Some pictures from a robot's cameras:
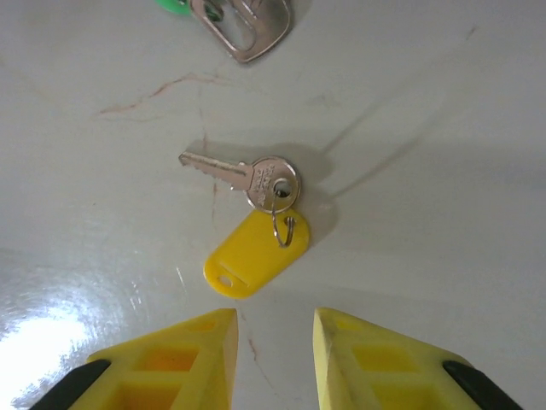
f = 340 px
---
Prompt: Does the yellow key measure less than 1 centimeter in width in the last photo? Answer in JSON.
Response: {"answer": false}

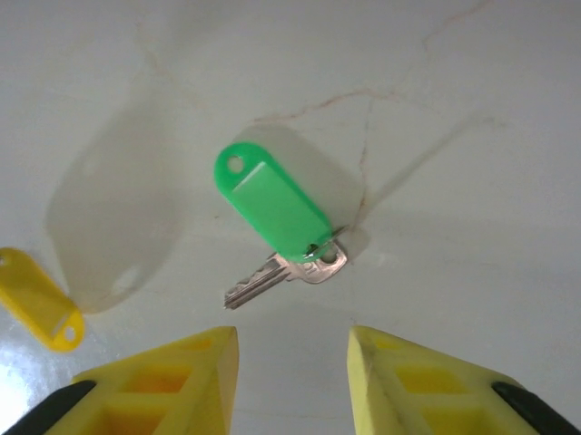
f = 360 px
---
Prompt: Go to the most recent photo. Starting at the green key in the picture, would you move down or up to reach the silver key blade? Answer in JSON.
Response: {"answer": "down"}

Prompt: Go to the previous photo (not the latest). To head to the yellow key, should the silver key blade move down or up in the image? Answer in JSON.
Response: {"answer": "down"}

